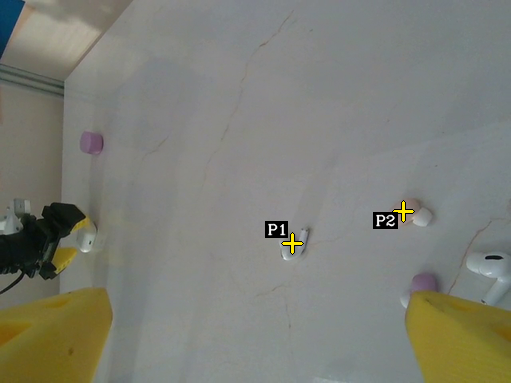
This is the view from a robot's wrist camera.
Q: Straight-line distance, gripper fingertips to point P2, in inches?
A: About 6.1 in.
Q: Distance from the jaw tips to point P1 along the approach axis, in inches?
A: About 6.2 in.
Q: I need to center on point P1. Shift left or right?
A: Right.
